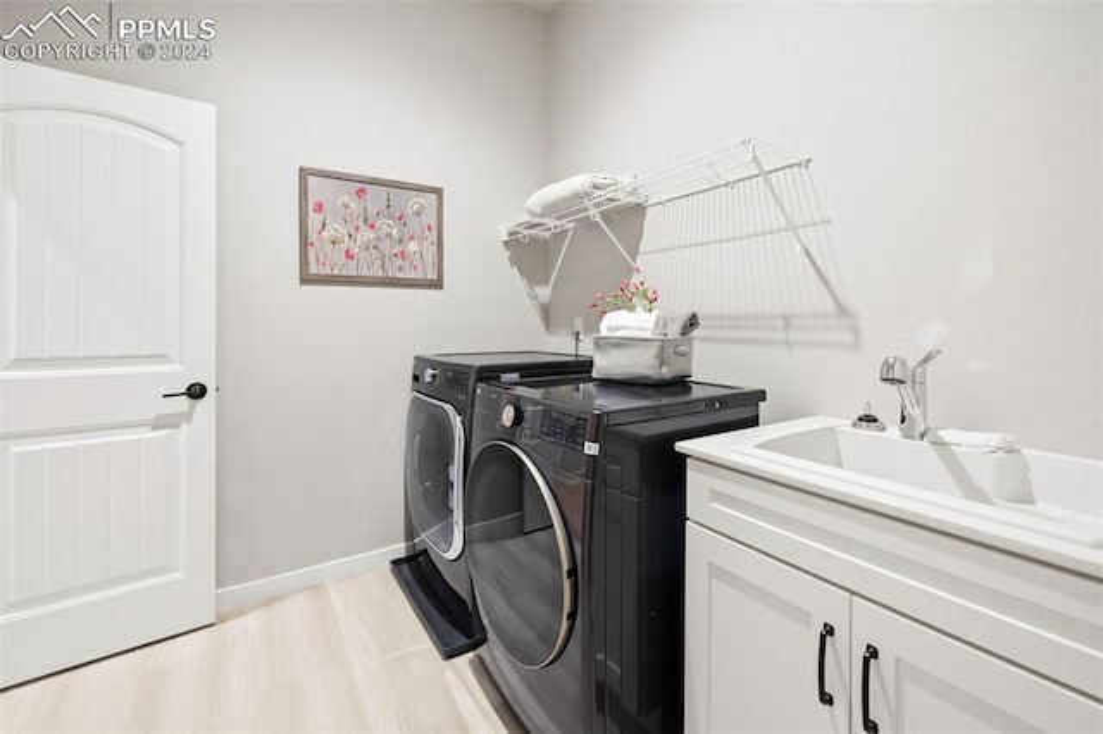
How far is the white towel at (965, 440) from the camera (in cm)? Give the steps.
Edges: (925, 436), (1018, 445)
Real span: about 21.0 cm
Span in the image = sqrt((1018 - 925)^2 + (445 - 436)^2) = 93 px
Focal length: about 520 px
Distance from the camera = focal length * real span / span in the image = 520 * 21.0 / 93 = 117.4 cm
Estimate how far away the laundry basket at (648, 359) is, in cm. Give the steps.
Edges: (592, 358), (693, 359)
Real span: about 32.8 cm
Span in the image = sqrt((693 - 592)^2 + (359 - 358)^2) = 101 px
Distance from the camera = focal length * real span / span in the image = 520 * 32.8 / 101 = 168.9 cm
